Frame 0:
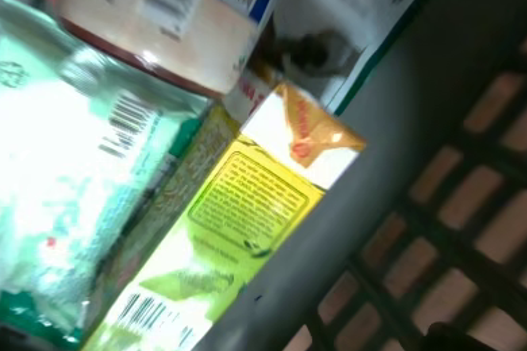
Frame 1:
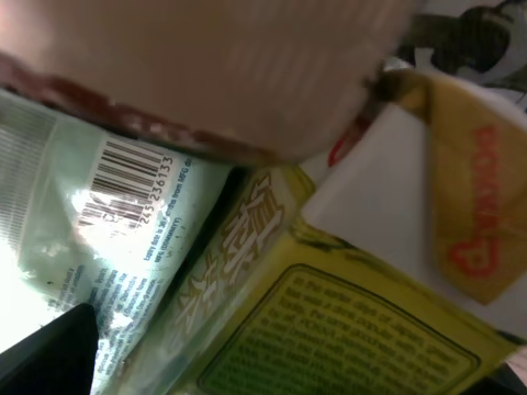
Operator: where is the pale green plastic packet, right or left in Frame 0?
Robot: Left
